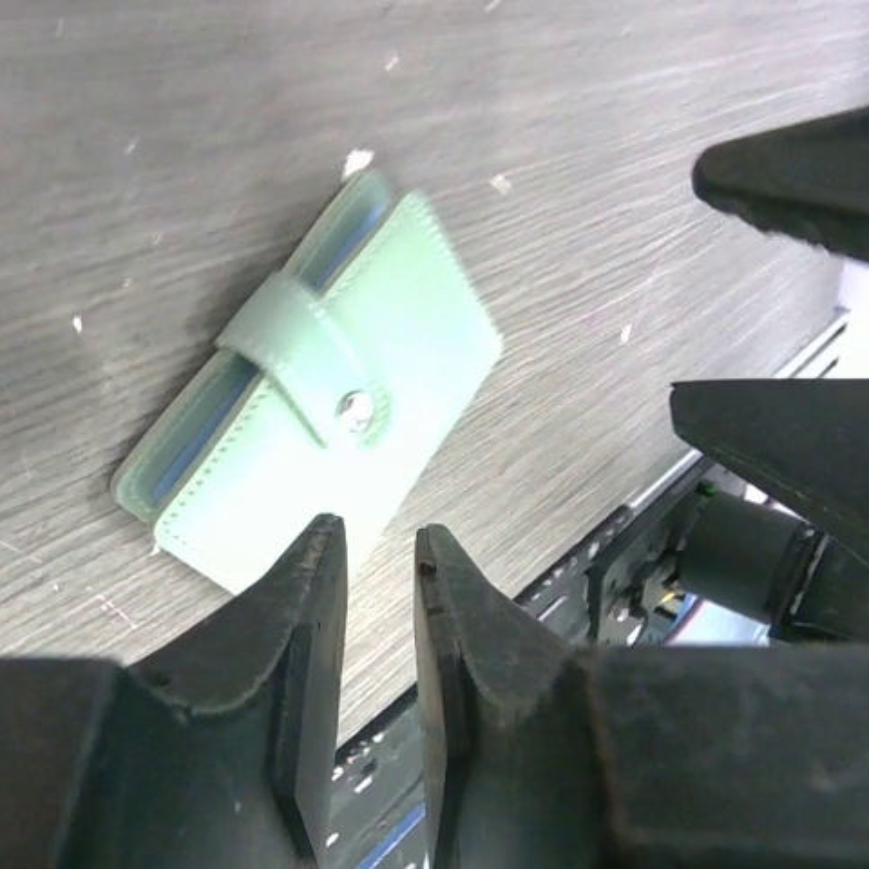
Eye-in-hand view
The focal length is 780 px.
**Question:** Would tapping the strap at (x=285, y=334) from the right move it closer to the middle of the image?
**Answer:** no

**Question:** On a crowded shelf, which would be harder to squeeze into a gap, the sage-green folding wallet at (x=301, y=433) or the strap at (x=285, y=334)?
**Answer:** the sage-green folding wallet

